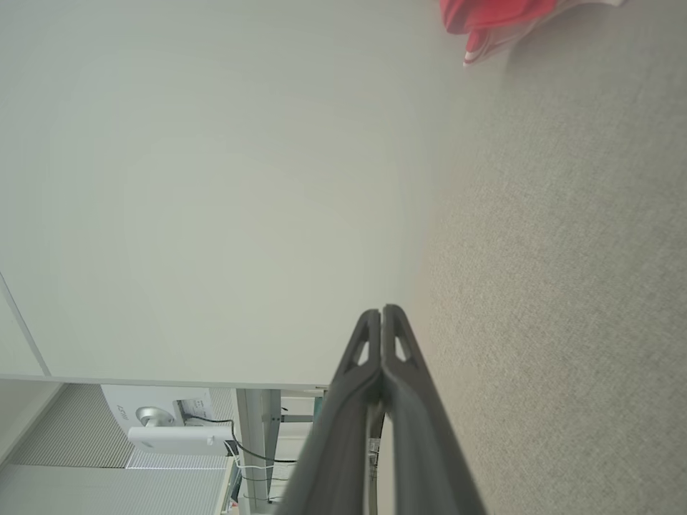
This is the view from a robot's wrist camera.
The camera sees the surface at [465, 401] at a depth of 26.9 centimeters.
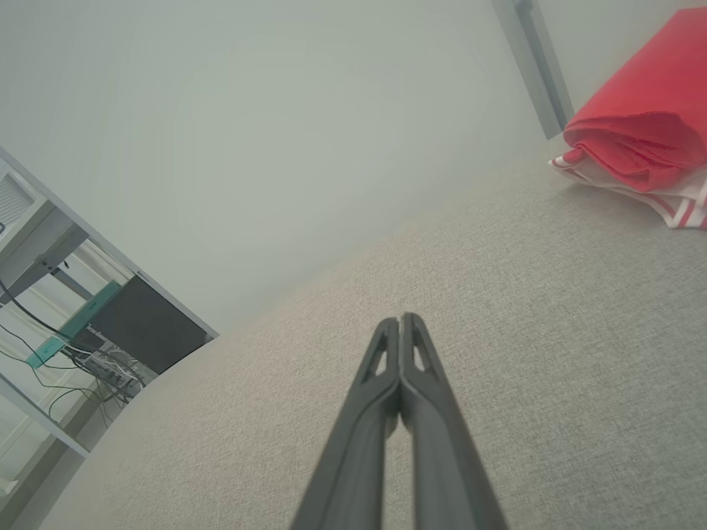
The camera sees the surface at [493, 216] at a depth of 35.3 centimeters.
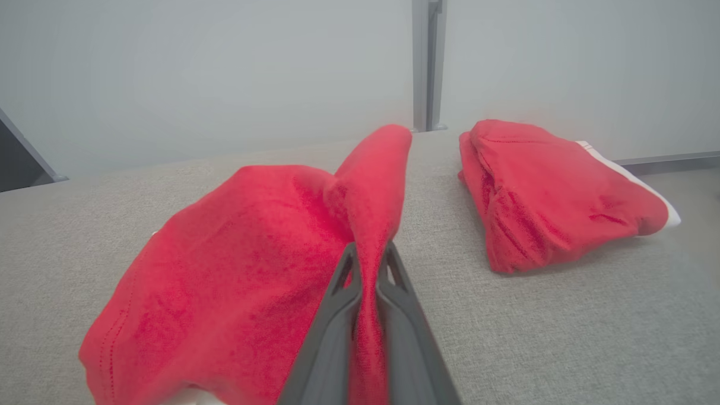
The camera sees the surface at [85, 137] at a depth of 72.2 centimeters.
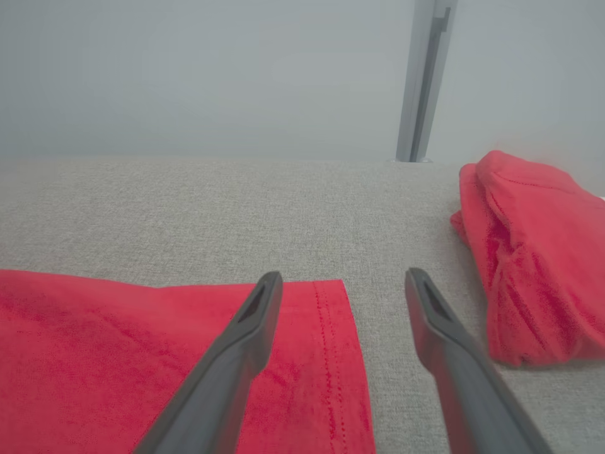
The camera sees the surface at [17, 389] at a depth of 14.2 centimeters.
